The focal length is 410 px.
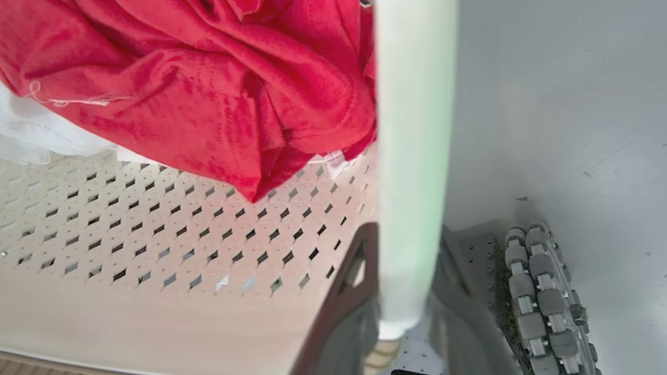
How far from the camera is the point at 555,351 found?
33.7 cm

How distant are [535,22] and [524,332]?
0.296 m

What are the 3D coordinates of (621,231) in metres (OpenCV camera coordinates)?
(0.354, 0.053, 0.451)

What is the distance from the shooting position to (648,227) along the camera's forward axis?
0.438m

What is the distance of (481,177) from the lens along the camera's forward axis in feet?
1.562

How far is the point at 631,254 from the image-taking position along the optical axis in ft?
1.519

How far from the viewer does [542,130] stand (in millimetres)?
422

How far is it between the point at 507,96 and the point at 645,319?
389mm

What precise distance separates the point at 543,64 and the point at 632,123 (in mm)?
117

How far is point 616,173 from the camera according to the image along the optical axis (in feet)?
1.373

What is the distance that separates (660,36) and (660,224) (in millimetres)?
225

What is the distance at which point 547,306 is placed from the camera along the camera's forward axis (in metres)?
0.349

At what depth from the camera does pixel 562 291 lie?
14.27 inches

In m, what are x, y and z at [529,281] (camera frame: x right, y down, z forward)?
(0.191, 0.092, 0.372)

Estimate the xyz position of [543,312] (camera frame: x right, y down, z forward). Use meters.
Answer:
(0.195, 0.117, 0.350)

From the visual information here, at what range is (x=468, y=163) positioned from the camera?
18.64 inches

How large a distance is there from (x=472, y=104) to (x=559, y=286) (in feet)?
0.695

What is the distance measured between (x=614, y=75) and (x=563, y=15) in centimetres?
8.1
